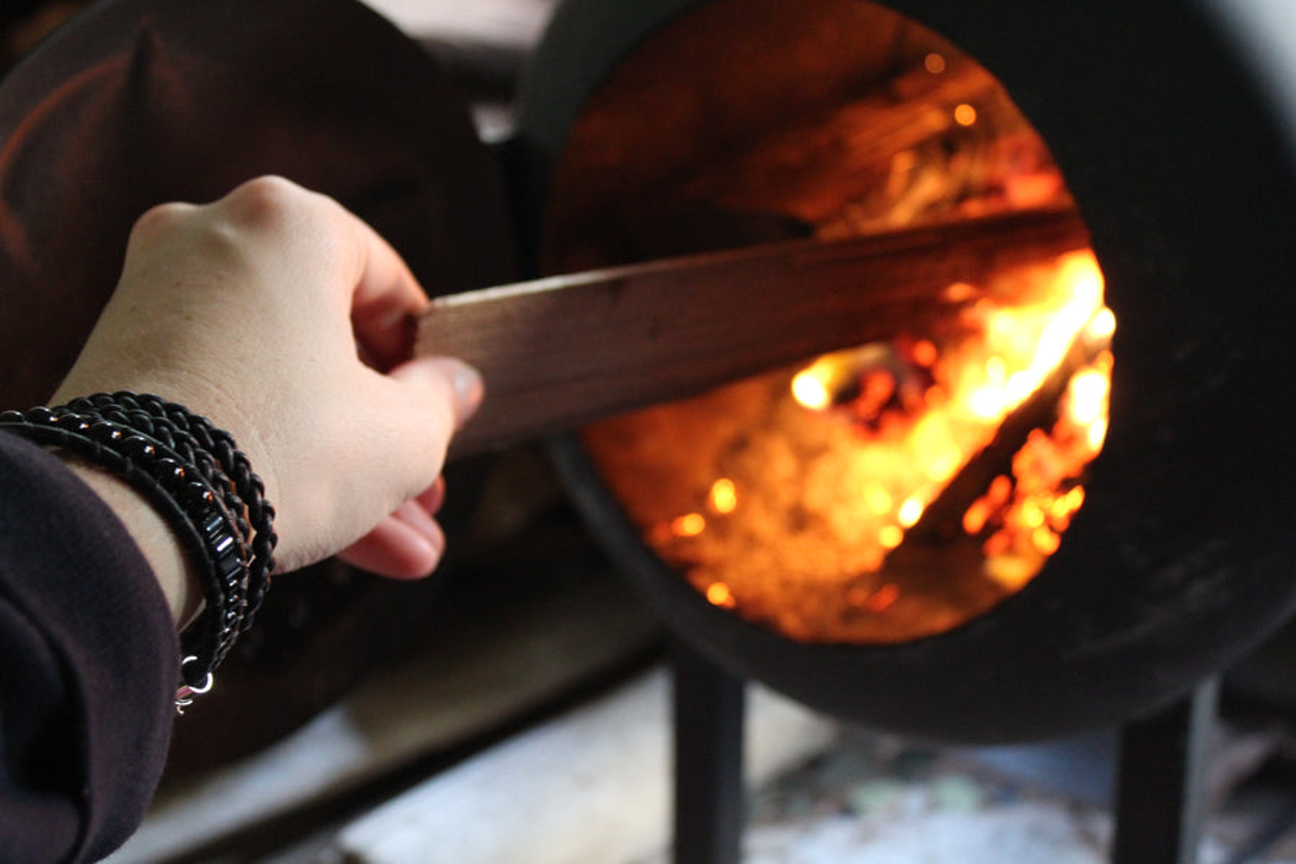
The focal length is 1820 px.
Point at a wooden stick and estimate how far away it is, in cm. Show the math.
Pixel: (710, 320)
Opposite edges: (416, 349), (1085, 234)
Size in pixels = √((1085 − 416)² + (349 − 234)²) = 679 px
Physical size ≈ 24.0 cm
Depth = focal length × physical size / size in pixels = 1820 × 24.0 / 679 = 64.3 cm
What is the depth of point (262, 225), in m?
0.527
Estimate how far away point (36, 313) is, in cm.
56.7
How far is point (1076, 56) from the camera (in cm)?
56.7
